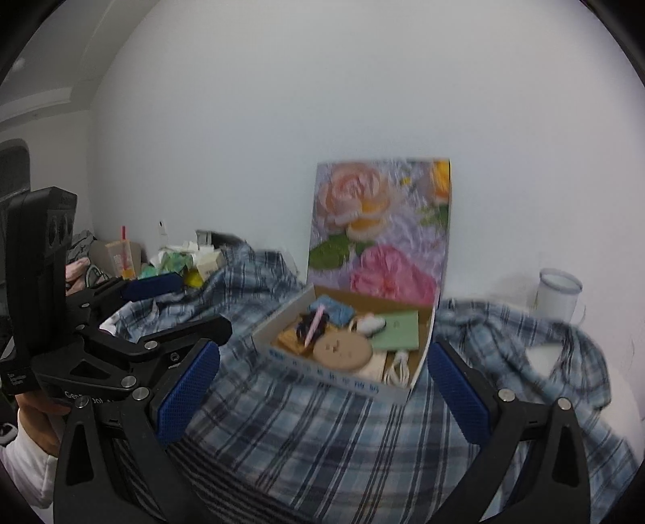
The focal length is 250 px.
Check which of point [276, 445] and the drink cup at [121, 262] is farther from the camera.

Comparing how far point [276, 445] and the drink cup at [121, 262] are from the camera, the farther is the drink cup at [121, 262].

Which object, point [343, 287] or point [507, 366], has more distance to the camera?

As for point [343, 287] and point [507, 366], the farther away is point [343, 287].

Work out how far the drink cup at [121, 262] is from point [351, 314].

A string stretched from the drink cup at [121, 262] to point [351, 314] would measure 0.678 metres.

